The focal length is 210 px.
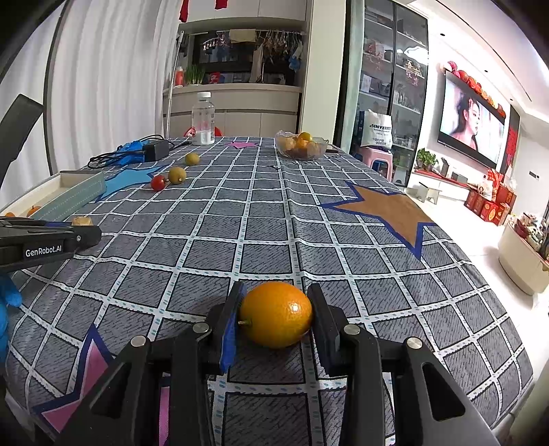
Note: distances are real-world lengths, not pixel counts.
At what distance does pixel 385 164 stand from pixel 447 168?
1360 millimetres

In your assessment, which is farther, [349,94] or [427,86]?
[427,86]

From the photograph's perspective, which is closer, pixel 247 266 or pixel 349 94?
pixel 247 266

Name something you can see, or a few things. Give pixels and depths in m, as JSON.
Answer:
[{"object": "orange", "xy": [276, 314], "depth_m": 0.088}]

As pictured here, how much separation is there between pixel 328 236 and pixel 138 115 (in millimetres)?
1622

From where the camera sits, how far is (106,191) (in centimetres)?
25.5

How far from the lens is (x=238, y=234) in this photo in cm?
18.4

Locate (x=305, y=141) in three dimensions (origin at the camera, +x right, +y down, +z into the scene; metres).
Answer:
(0.062, -0.202, 0.428)

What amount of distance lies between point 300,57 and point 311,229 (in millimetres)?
1949

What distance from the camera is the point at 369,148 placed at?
1.54 m

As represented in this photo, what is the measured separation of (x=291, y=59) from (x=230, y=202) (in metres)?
1.97

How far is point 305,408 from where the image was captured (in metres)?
0.07

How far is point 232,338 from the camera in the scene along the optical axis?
77mm

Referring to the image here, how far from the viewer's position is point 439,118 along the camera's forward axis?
175.9 cm

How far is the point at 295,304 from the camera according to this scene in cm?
9.2

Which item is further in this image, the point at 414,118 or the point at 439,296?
the point at 414,118

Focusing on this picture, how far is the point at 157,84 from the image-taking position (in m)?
1.15

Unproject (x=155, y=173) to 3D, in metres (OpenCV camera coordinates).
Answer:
(-0.212, -0.107, 0.318)
